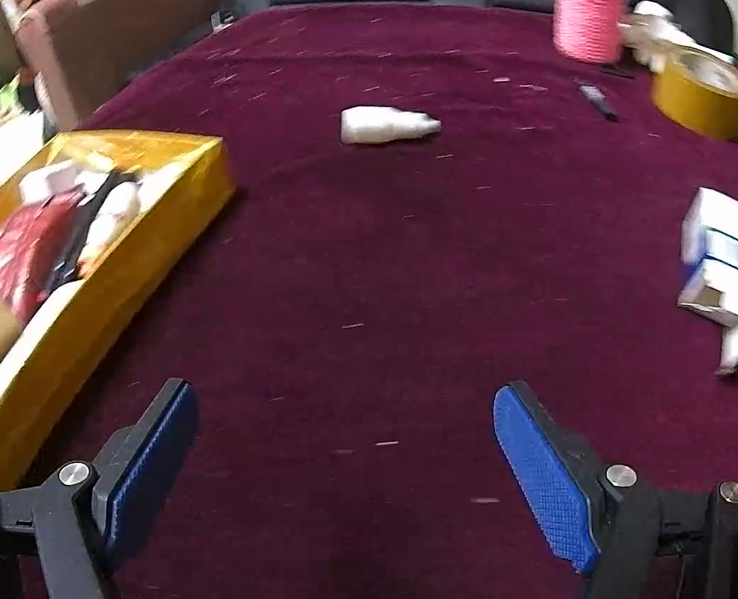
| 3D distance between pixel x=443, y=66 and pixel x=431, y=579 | 449 millimetres |
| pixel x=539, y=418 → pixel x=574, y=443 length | 12 millimetres |
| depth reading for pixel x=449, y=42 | 459 millimetres |
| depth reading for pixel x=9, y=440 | 155 millimetres |
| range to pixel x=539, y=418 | 94 millimetres |
